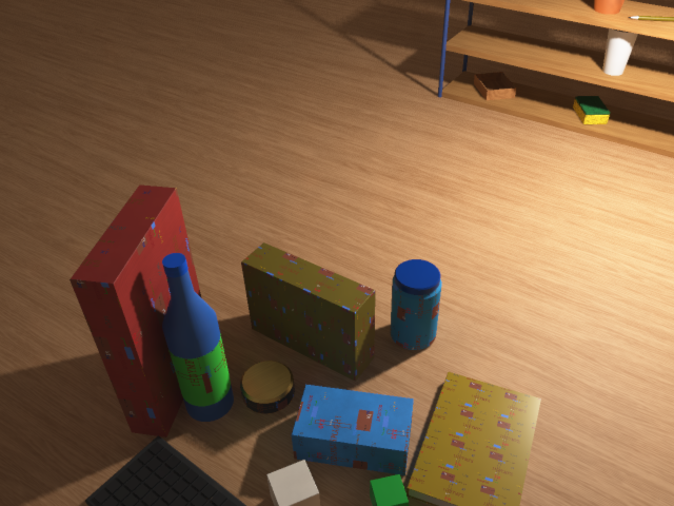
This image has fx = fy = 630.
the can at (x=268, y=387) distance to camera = 39.3 inches.
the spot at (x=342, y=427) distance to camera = 35.7 inches.
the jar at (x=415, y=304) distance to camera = 40.0 inches.
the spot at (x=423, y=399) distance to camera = 40.0 inches.
